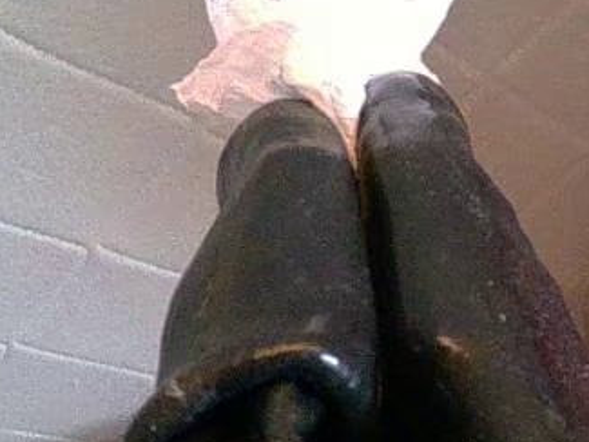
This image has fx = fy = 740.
How far off is point (468,62) from whoever took this picture? Use a full sentence.
=> As far as I can tell, point (468,62) is 13.3in from the camera.
Is point (107,102) farther from the camera than point (19,285), or is it the other way around? Use a full sentence.
=> In terms of distance to the camera, between point (107,102) and point (19,285) the larger belongs to point (19,285).
I want to know how far point (528,87) is from the camera. Tell me briefly.
=> The range from the camera to point (528,87) is 14.0in.
